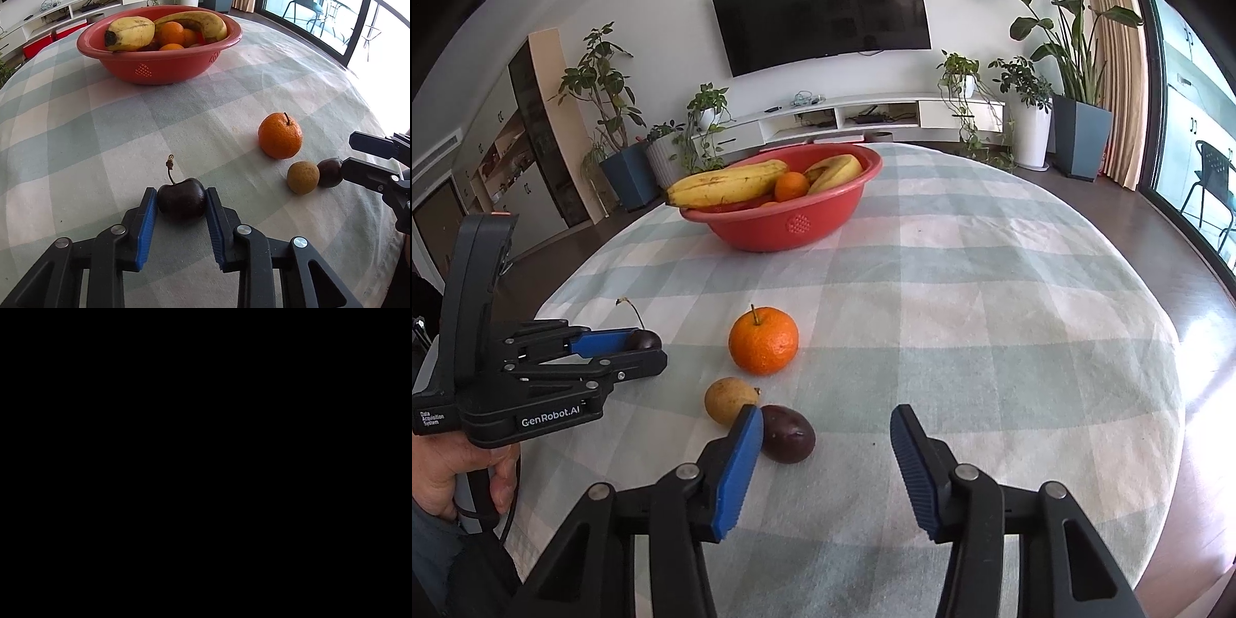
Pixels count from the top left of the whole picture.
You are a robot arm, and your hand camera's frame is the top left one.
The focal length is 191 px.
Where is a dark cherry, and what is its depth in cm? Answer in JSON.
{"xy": [181, 202], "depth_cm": 10.5}
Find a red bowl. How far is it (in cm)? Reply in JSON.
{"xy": [155, 67], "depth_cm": 15.8}
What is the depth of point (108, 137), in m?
0.159
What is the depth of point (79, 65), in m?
0.238
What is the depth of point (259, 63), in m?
0.235
